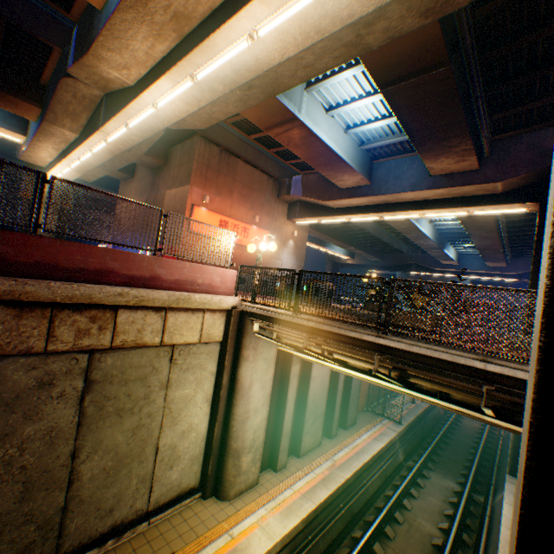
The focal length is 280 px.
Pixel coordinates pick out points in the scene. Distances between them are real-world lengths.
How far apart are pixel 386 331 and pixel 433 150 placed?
10.5 m

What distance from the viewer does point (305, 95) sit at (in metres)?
11.7

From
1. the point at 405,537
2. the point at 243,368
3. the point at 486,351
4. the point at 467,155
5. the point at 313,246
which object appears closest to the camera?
the point at 486,351

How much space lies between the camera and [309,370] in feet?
37.9

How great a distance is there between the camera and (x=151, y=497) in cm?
757

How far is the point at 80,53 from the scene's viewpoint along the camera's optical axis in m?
9.16

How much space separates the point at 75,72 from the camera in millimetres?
10430

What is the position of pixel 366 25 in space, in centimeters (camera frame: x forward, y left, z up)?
(635, -205, 576)

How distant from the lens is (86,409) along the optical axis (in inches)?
246

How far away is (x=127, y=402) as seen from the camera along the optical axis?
22.6 ft

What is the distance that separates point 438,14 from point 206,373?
1059 cm

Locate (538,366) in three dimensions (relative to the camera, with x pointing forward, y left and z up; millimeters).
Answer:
(2252, -2129, -728)

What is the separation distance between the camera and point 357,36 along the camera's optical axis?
6.65 meters

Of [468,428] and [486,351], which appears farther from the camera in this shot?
[468,428]

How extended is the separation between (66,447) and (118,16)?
10.4 m

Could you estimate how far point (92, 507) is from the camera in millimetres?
6492

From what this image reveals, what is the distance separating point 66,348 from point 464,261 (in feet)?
154

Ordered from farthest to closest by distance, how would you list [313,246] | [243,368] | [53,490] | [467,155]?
[313,246], [467,155], [243,368], [53,490]

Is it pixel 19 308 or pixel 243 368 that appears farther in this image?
pixel 243 368

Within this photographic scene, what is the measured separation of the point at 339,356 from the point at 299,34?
25.8 ft

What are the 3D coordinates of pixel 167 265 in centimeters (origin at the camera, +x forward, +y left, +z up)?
(753, 298, 32)

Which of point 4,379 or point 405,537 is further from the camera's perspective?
point 405,537

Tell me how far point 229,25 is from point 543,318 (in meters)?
7.79
